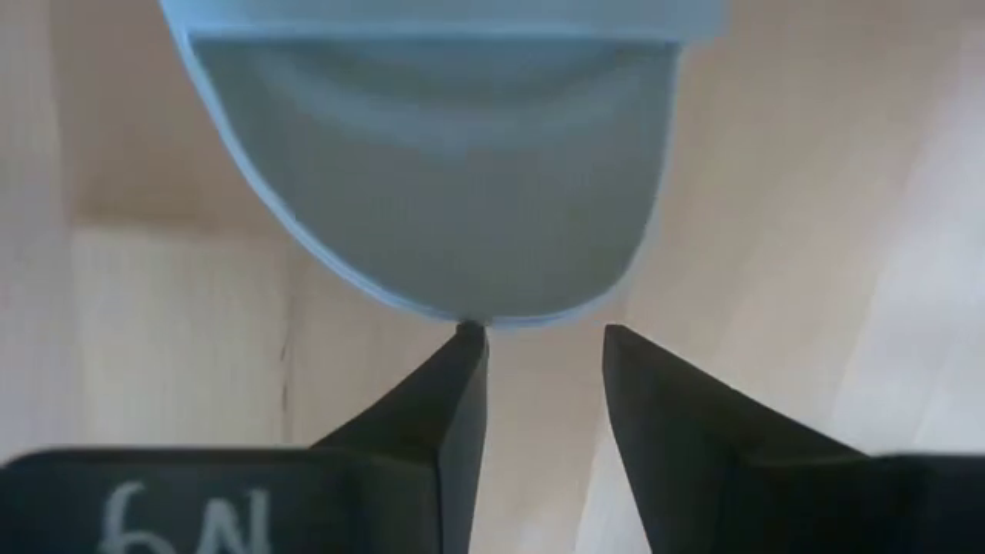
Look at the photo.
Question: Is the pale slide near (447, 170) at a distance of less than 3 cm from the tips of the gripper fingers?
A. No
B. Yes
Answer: A. No

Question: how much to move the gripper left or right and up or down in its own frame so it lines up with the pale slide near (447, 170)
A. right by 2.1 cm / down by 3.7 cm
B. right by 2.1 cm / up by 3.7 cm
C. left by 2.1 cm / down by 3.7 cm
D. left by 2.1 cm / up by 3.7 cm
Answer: D. left by 2.1 cm / up by 3.7 cm

